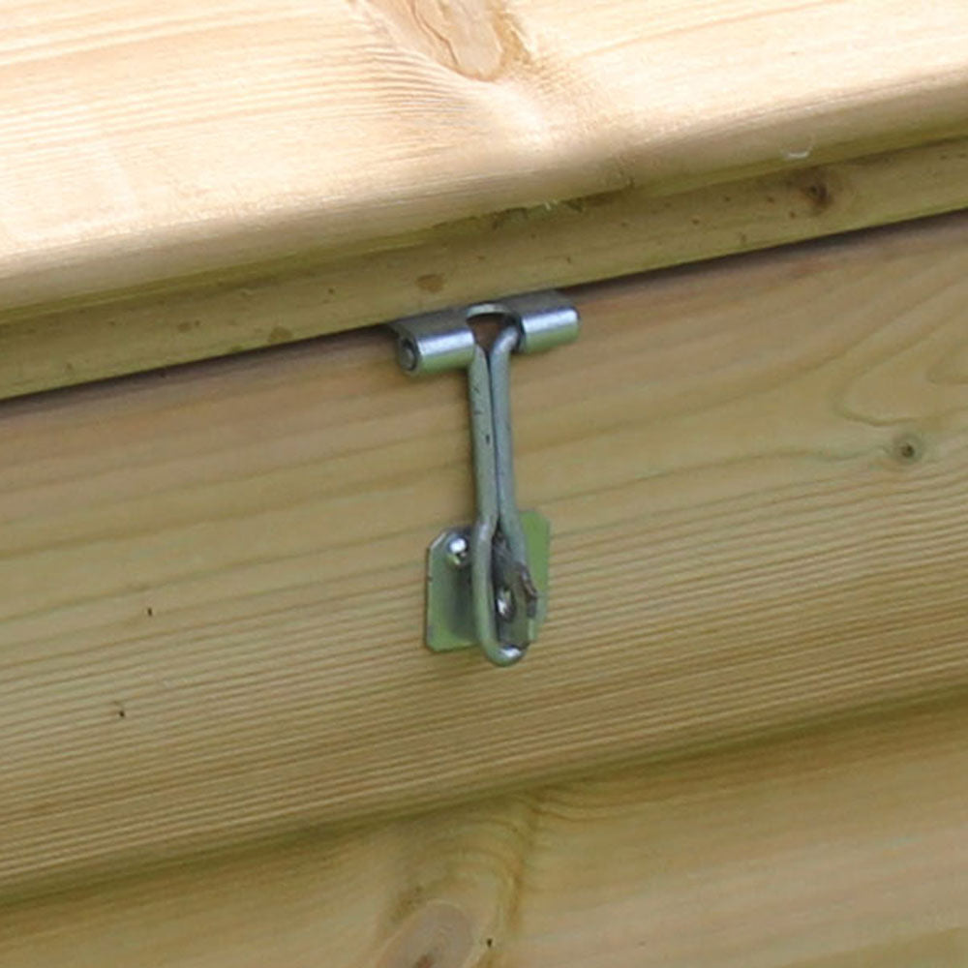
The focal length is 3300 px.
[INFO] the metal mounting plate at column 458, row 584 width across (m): 0.033
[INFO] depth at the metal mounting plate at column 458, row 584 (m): 0.698
